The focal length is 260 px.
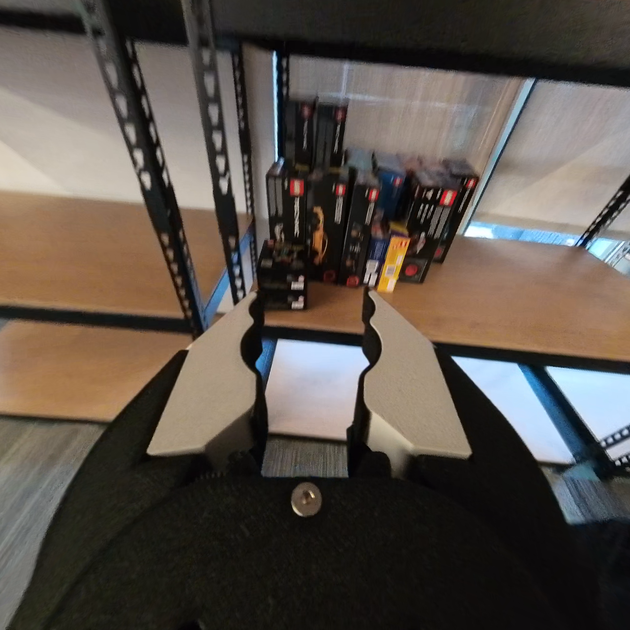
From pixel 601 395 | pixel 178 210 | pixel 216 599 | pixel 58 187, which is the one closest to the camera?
pixel 216 599

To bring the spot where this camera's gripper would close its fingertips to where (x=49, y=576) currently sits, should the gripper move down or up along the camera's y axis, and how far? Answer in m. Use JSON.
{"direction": "down", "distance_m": 0.058}

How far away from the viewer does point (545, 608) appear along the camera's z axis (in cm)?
3.9

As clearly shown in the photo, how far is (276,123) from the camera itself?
0.854 m

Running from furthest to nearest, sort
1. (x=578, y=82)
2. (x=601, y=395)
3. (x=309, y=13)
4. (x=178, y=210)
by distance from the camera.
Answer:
(x=601, y=395)
(x=578, y=82)
(x=178, y=210)
(x=309, y=13)

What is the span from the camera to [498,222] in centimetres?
110.9

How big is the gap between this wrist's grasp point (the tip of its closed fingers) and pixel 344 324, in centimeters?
47.6

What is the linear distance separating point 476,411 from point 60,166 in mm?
1486

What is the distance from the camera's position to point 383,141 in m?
0.894

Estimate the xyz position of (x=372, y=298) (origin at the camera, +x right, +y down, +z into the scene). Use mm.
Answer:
(27, -8, 122)

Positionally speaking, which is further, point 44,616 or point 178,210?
point 178,210

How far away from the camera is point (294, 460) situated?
1012mm

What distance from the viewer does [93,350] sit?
1.213 metres

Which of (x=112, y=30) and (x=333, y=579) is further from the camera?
(x=112, y=30)

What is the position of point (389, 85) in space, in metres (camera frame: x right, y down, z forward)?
(0.224, -0.690, 0.796)

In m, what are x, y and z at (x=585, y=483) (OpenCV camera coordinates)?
(1.045, 0.651, 1.021)

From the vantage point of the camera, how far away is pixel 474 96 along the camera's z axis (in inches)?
31.87

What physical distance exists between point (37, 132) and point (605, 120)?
1916 mm

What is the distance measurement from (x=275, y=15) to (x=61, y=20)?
2.305 feet

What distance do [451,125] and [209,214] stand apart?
0.900 m

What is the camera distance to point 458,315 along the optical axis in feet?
2.212

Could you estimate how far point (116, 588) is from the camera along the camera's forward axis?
0.040 m

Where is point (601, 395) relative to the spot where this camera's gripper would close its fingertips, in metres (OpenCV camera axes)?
(1.277, 0.373, 1.025)

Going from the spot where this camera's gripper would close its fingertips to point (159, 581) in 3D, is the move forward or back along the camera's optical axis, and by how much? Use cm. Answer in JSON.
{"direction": "back", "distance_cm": 11.2}

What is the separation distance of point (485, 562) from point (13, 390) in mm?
1603

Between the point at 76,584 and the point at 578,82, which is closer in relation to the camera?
the point at 76,584

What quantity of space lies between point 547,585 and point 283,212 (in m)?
0.653
